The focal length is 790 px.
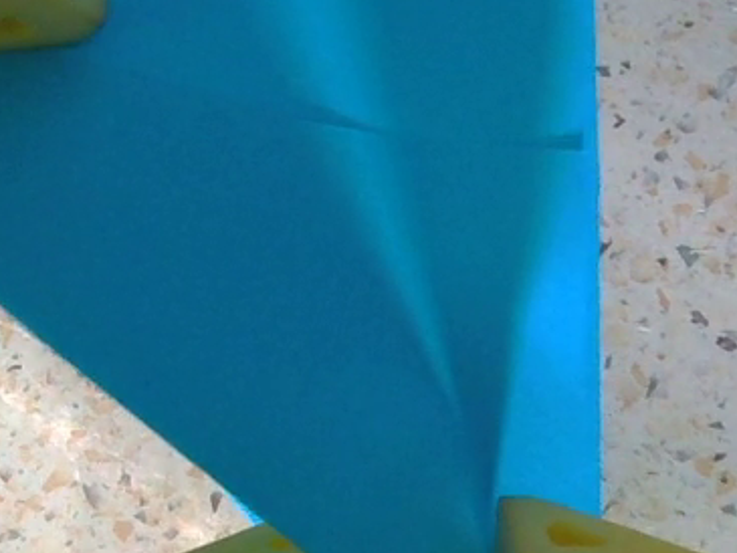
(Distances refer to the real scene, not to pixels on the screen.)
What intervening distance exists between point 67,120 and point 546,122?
0.188 ft

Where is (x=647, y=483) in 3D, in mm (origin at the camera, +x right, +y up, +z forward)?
(37, -27, 103)

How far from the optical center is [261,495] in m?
0.08

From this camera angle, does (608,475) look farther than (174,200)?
Yes

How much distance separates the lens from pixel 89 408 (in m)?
0.11

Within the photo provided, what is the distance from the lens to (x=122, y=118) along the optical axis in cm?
6.9

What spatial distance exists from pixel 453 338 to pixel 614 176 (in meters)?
0.03

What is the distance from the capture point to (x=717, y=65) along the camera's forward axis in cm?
10.2

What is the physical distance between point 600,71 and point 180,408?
0.227 ft

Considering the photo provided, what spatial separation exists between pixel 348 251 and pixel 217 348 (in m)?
0.02

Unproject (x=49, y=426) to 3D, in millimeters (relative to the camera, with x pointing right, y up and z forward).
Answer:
(-44, -21, 112)

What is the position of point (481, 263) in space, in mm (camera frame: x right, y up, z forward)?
(14, 2, 95)

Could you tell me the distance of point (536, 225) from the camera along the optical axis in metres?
0.10

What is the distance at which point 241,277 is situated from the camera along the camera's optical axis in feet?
0.25

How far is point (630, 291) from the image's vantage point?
0.338 feet

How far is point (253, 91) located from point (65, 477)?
0.206 feet

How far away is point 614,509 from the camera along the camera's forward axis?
10.3cm

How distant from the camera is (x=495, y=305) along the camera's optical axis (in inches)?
3.73

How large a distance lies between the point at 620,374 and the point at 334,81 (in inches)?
2.08
